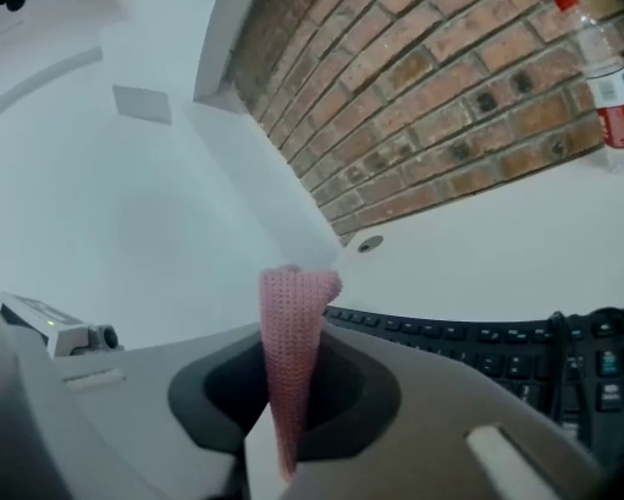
### Which is closer to the camera if you compare the spot at pixel 287,324 and the spot at pixel 412,289?
spot at pixel 287,324

### I need to know: is the spot at pixel 274,406 nearer the camera than the spot at pixel 136,174 is?
yes

### From the spot at pixel 412,289, how far is the spot at pixel 176,283? (in inches) Just the number.
22.9

### How far apart are the spot at pixel 287,324 and the spot at pixel 204,171 in real space, point to point? (in inches) Just the number.
25.3

### How far off is the spot at pixel 136,174 from the spot at pixel 274,406? (in inches) Just the number.
28.4

### What depth would a depth sensor at the camera report for the spot at pixel 153,83? (in inches) Just the number.
12.9

